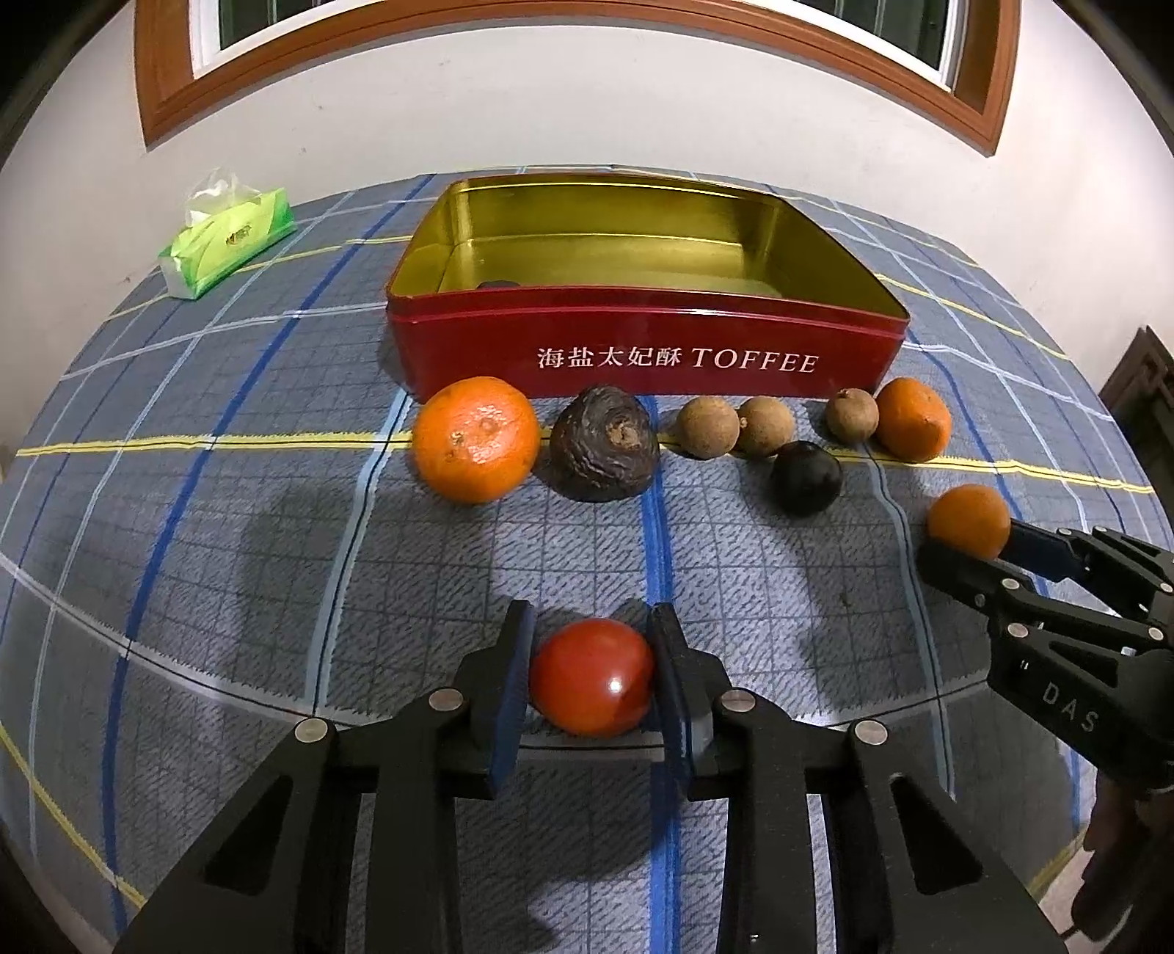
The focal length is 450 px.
Prompt: Which one is deeper in the image, the red tomato @ column 591, row 677 or the wrinkled dark fruit @ column 604, row 453?
Response: wrinkled dark fruit

Prompt: Edge to edge, how wide is the wrinkled dark fruit @ column 604, row 453, in millimetres? Digits only.
Response: 37

Prompt: Could you check which is nearer to the camera, the red TOFFEE tin @ column 645, row 346 or the black round fruit @ column 806, row 478?
Response: black round fruit

Prompt: distance from camera to the plaid table @ column 219, row 558, in millimetres? Digits only.
Response: 131

